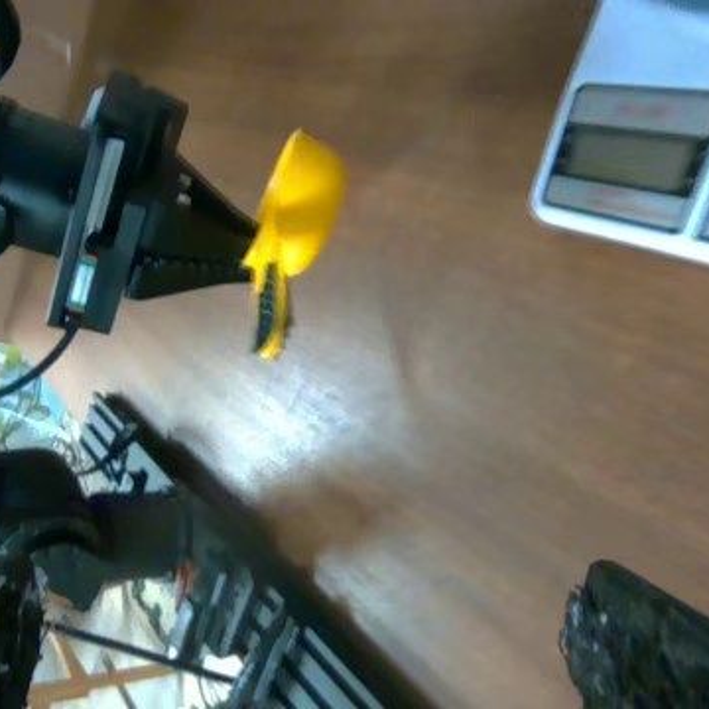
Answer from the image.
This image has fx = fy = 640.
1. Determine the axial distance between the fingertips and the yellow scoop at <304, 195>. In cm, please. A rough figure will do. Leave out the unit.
21
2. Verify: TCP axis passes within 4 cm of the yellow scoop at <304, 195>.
yes
